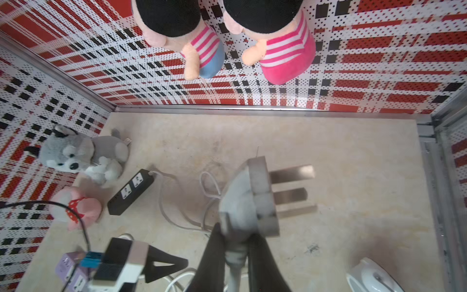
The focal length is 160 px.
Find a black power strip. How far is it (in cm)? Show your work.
Location: (131, 191)
Endpoints: (123, 185), (136, 199)
Span in the image = √((136 − 123)² + (199 − 185)²) = 19 px
Physical span ≈ 6.0 cm
Depth = focal length × physical span ÷ span in the image = 160 × 6.0 ÷ 19 = 50.5 cm
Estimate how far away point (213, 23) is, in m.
0.346
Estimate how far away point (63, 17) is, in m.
0.420
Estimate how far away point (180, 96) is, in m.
0.657
